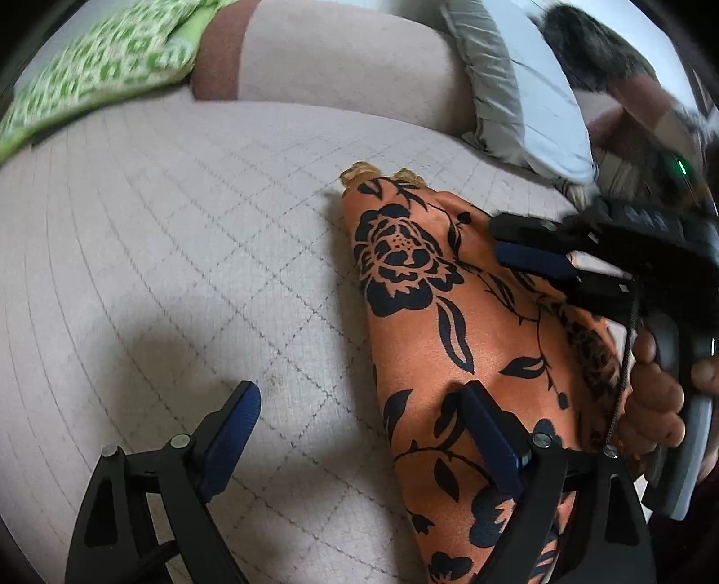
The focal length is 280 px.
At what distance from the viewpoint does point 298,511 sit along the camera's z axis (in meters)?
0.112

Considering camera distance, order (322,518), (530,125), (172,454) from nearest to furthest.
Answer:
(172,454), (322,518), (530,125)

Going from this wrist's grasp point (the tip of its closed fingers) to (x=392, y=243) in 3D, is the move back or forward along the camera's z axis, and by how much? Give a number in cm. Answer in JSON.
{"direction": "forward", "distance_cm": 2.5}

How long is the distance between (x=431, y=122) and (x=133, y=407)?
0.609 m

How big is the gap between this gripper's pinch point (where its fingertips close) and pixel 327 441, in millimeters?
42

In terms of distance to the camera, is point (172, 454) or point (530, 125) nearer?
point (172, 454)

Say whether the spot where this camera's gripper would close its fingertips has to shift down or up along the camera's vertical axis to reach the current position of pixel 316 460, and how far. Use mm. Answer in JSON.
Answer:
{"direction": "down", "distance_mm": 46}

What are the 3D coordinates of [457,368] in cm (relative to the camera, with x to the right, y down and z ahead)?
(4.7, 2.9, 12.3)

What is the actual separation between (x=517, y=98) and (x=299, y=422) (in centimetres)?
54.6

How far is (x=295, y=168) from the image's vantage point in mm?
248

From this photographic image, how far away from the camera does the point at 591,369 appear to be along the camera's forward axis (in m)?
0.145

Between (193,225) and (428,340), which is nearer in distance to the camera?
(428,340)

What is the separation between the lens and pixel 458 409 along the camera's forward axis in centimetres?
11.3

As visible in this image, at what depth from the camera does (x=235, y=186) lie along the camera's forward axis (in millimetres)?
215

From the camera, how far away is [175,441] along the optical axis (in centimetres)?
6.6

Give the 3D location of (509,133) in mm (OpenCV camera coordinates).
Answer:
(258, -295, 352)

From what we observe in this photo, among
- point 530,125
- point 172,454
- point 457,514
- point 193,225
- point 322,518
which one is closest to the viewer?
point 172,454

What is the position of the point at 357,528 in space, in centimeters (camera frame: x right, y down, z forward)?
(0.0, 11.8, 11.3)

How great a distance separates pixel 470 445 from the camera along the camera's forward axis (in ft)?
0.342

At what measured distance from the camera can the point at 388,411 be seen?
125 millimetres

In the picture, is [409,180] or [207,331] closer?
[207,331]

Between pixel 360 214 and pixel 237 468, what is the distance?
0.172 m

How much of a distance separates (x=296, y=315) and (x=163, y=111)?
418 millimetres

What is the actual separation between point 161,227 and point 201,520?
20.9cm

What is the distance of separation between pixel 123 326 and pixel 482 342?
212 millimetres

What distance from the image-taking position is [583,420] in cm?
12.6

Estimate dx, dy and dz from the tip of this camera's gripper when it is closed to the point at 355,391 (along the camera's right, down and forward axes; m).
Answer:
(-0.001, 0.014, 0.026)
